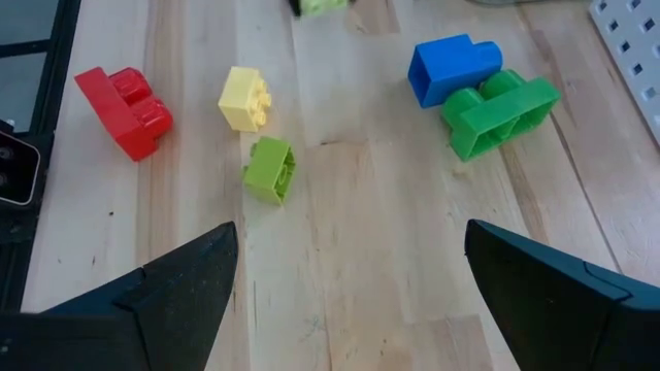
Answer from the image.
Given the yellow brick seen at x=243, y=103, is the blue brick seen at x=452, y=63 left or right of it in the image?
right
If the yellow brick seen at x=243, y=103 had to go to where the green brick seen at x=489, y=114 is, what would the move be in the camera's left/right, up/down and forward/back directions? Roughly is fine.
right 15 cm, down 1 cm, back 1 cm
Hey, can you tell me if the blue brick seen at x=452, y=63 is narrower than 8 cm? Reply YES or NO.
YES
